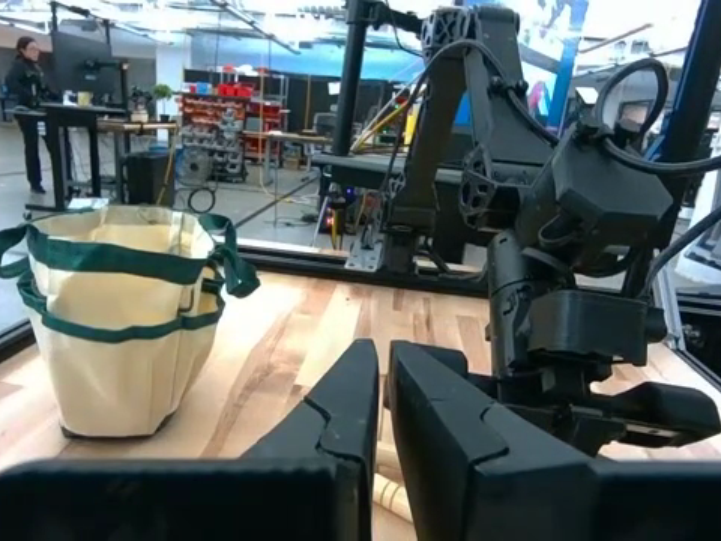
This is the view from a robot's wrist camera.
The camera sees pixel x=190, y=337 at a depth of 14.3 inches.
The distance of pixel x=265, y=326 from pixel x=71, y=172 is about 149.4 inches.
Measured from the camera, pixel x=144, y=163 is 137.4 inches away.
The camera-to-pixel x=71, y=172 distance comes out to 143.0 inches.
